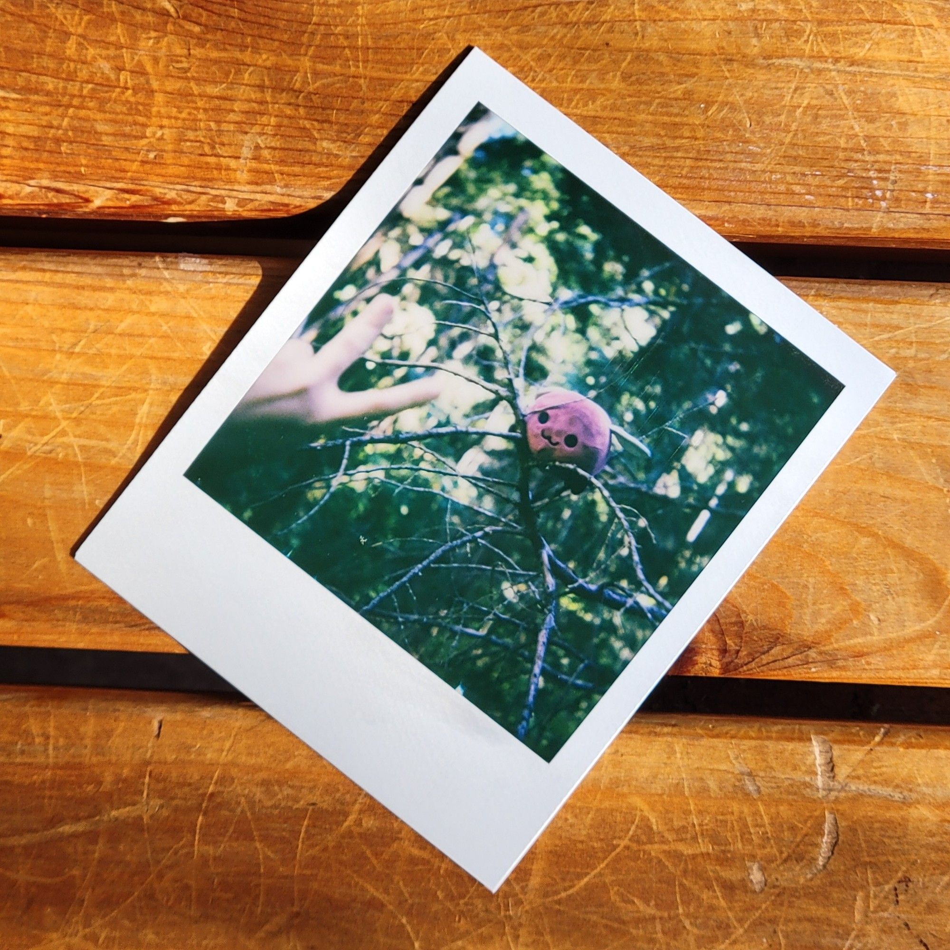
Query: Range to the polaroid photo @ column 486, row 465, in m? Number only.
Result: 0.193
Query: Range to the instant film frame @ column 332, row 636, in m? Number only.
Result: 0.194
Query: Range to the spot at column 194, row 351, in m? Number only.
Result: 0.199
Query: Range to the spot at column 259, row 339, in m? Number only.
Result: 0.197
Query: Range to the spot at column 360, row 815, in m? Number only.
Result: 0.197
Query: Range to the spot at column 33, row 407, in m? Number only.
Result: 0.199
